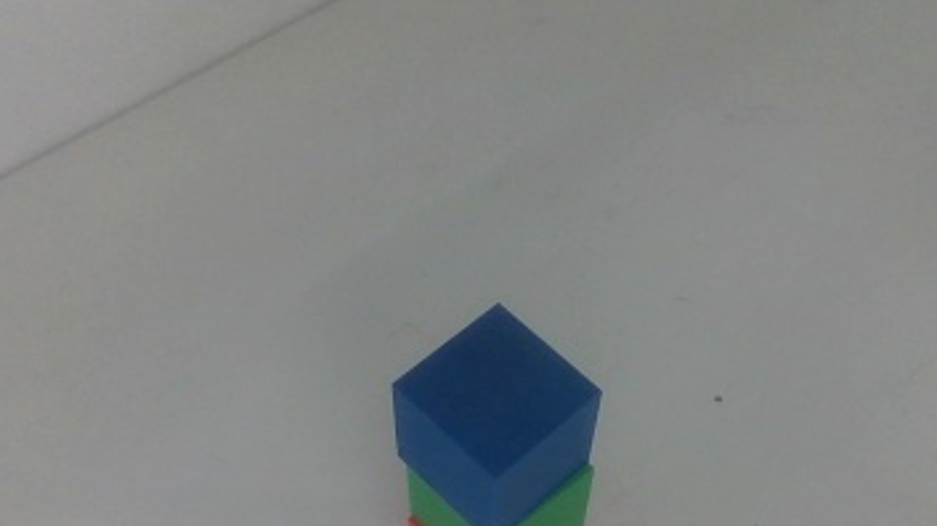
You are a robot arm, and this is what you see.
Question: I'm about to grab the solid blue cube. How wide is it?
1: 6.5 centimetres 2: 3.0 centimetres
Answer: 1

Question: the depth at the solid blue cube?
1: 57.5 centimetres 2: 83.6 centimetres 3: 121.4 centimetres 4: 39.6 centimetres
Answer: 4

